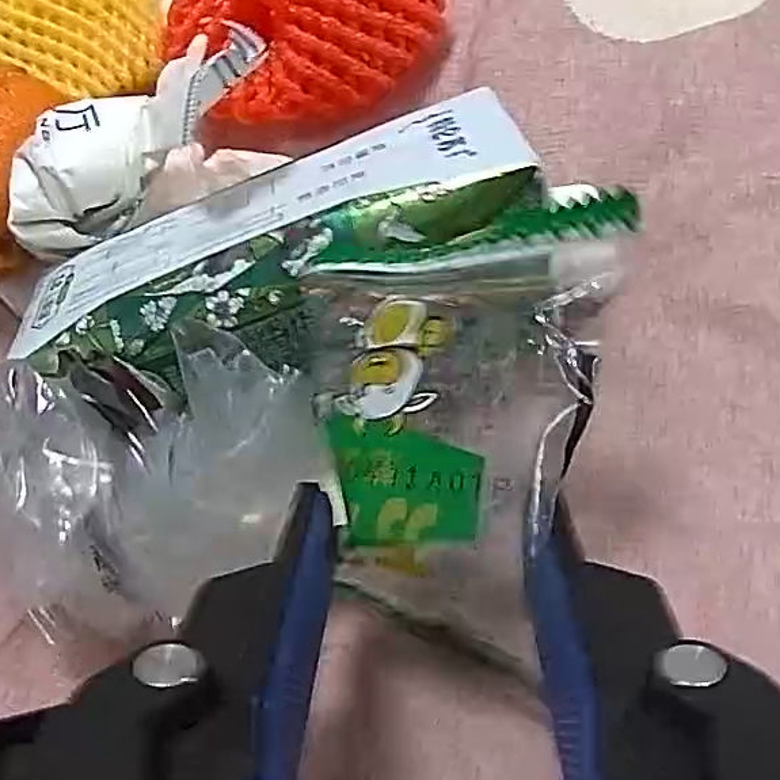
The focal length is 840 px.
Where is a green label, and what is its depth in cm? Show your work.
Pixel: (410, 483)
Edge pixels: (339, 480), (482, 480)
Size in pixels = 482 - 339 = 143 px
Physical size ~ 1.9 cm
Depth = focal length * physical size / size in pixels = 840 * 1.9 / 143 = 11.2 cm
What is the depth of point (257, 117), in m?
0.233
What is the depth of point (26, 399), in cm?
13.1
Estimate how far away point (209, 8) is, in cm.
23.3
